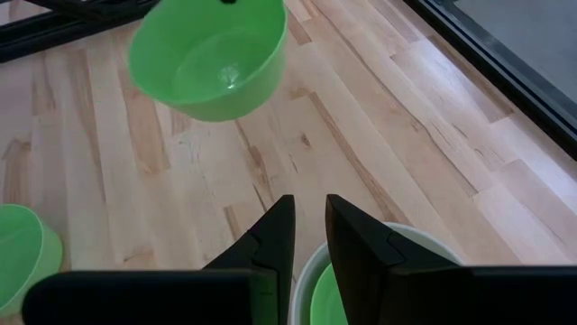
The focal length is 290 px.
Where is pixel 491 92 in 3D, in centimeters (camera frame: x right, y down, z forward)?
(28.3, -9.5, 40.2)

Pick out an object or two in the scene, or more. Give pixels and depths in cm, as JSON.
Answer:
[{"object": "green bowl", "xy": [322, 298], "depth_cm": 24.5}]

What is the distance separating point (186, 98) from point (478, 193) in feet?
1.080

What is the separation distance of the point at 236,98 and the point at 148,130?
271 mm

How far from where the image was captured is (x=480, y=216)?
323 millimetres

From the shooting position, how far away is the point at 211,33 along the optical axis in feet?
0.841

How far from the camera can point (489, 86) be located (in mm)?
407

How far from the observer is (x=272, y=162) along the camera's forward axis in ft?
1.225

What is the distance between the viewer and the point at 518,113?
0.383 meters

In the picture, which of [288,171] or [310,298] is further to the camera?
[288,171]

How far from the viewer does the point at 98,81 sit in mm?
465

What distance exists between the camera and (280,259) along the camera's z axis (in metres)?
0.065

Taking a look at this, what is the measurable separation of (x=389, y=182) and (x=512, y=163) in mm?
151

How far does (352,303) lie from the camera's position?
78mm

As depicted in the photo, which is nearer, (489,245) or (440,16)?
(489,245)

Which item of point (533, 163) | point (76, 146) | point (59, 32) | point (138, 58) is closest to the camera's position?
point (138, 58)

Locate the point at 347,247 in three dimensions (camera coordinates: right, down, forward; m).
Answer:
(0.016, 0.023, 0.079)

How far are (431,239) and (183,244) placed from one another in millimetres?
255
